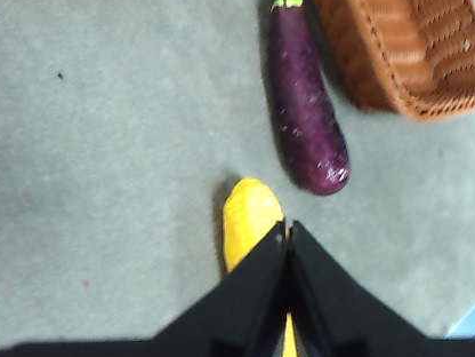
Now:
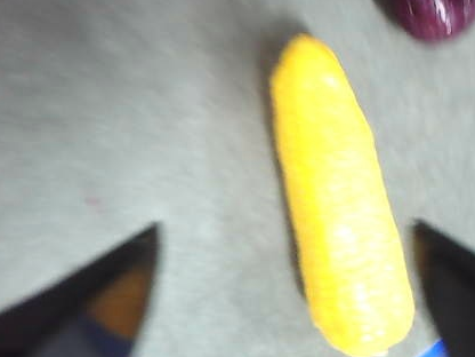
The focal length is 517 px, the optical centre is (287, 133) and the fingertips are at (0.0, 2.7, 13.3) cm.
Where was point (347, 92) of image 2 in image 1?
[278, 210]
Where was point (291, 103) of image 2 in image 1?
[242, 213]
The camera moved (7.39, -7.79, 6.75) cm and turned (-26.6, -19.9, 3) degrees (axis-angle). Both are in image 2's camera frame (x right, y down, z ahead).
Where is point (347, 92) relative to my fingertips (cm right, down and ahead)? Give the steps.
Same point in image 1: (278, 210)
Lens distortion: small
With the camera's turn undone = (278, 210) rotated by (26.6, 19.9, -3) degrees = (469, -46)
Parallax in y = -46 − 92 = -138 px
Pixels from centre = -46 − 133 = -179 px
Depth = (focal length × move down − pixels from centre × move ahead) / parallax = (517 × (-7.79) − (-179) × 6.75) / (-138) = (-4027.43 − (-1208.25)) / (-138) = -2819.18 / (-138) = 20.4 cm
Right of the camera = (x − centre x) × depth / focal length = (347 − 287) × 20.4 / 517 = 2.4 cm
Down from the camera = (y − centre y) × depth / focal length = (92 − 133) × 20.4 / 517 = -1.6 cm
From the fingertips = (right, down, depth) − fingertips = (2.4, -1.6, 20.4) − (0.0, 2.7, 13.3) = (2.4, -4.3, 7.1) cm
Between the fingers? no
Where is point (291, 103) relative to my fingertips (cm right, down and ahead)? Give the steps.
Same point in image 1: (242, 213)
Lens distortion: small
With the camera's turn undone = (242, 213) rotated by (26.6, 19.9, -3) degrees = (428, -40)
Parallax in y = -40 − 103 = -143 px
Pixels from centre = -40 − 133 = -173 px
Depth = (focal length × move down − pixels from centre × move ahead) / parallax = (517 × (-7.79) − (-173) × 6.75) / (-143) = (-4027.43 − (-1167.75)) / (-143) = -2859.68 / (-143) = 20.0 cm
Right of the camera = (x − centre x) × depth / focal length = (291 − 287) × 20.0 / 517 = 0.2 cm
Down from the camera = (y − centre y) × depth / focal length = (103 − 133) × 20.0 / 517 = -1.2 cm
From the fingertips = (right, down, depth) − fingertips = (0.2, -1.2, 20.0) − (0.0, 2.7, 13.3) = (0.2, -3.9, 6.7) cm
Between the fingers? no
